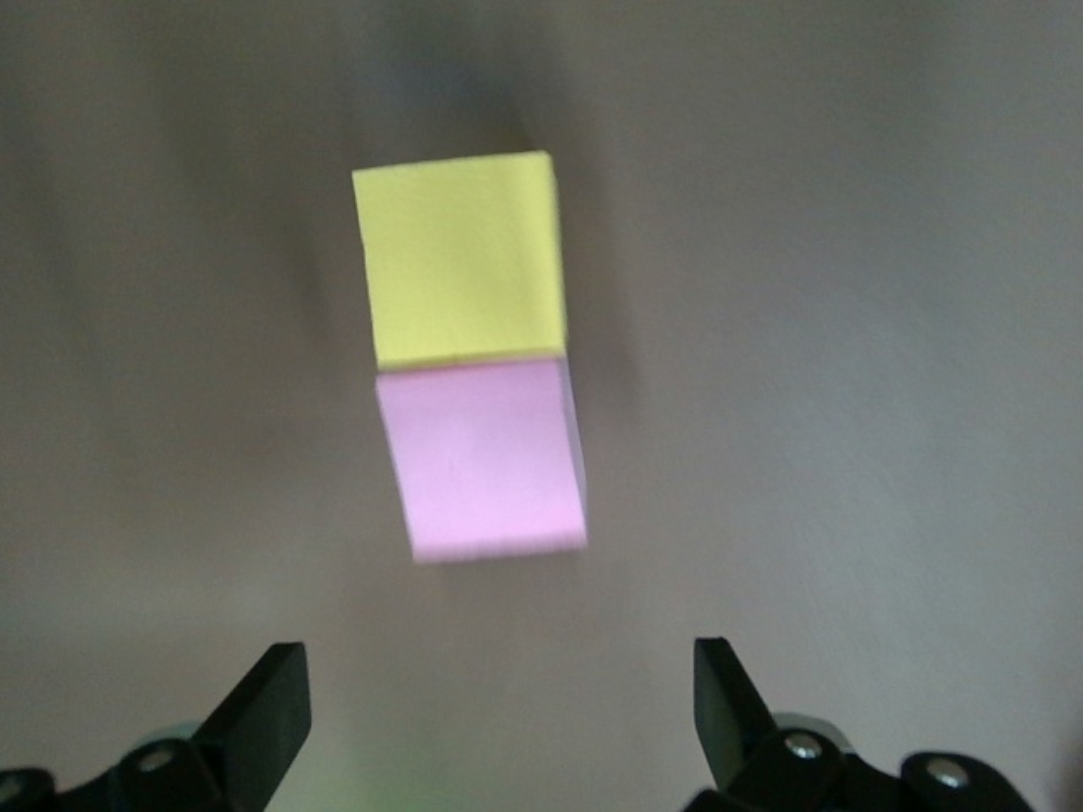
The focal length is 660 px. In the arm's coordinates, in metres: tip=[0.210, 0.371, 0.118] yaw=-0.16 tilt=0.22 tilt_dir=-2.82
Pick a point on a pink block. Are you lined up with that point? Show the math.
Pink block: at (489, 460)
Going straight down, the gripper lands at: (545, 548)
Error right in the picture ≈ -0.018 m
Error up in the picture ≈ 0.031 m
Picture right, in the arm's axes = (cos(yaw), sin(yaw)) = (cos(-0.16), sin(-0.16)) = (0.987, -0.159)
Picture up, in the arm's axes = (-sin(yaw), cos(yaw)) = (0.159, 0.987)
Move = error right × picture right + error up × picture up = -0.018 × (0.987, -0.159) + 0.031 × (0.159, 0.987) = (-0.013, 0.033) m
Target = tip + move = (0.210, 0.371) + (-0.013, 0.033) = (0.197, 0.404) m
Length of the move = √((-0.013)² + 0.033²) = 0.035 m
Lined up (within 0.02 m)? 0.035 ≥ 0.02, so no
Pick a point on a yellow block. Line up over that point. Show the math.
Yellow block: at (461, 257)
Going straight down, the gripper lands at: (545, 548)
Error right in the picture ≈ -0.027 m
Error up in the picture ≈ 0.096 m
Picture right, in the arm's axes = (cos(yaw), sin(yaw)) = (cos(-0.16), sin(-0.16)) = (0.987, -0.159)
Picture up, in the arm's axes = (-sin(yaw), cos(yaw)) = (0.159, 0.987)
Move = error right × picture right + error up × picture up = -0.027 × (0.987, -0.159) + 0.096 × (0.159, 0.987) = (-0.011, 0.099) m
Target = tip + move = (0.210, 0.371) + (-0.011, 0.099) = (0.199, 0.470) m
Length of the move = √((-0.011)² + 0.099²) = 0.100 m
Lined up to begin with (within 0.02 m)? 0.100 ≥ 0.02, so no
